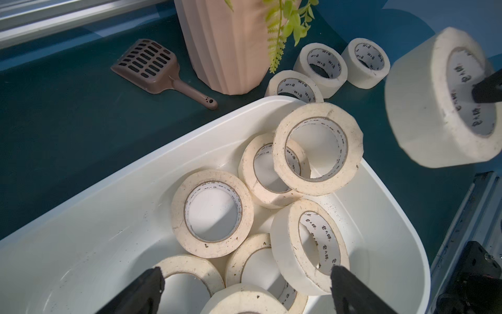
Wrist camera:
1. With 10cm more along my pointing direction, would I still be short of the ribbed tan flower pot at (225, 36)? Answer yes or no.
yes
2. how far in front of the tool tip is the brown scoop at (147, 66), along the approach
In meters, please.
approx. 0.273m
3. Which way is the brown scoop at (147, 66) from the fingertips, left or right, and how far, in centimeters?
17.1cm to the left
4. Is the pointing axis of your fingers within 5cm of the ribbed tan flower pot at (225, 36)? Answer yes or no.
no
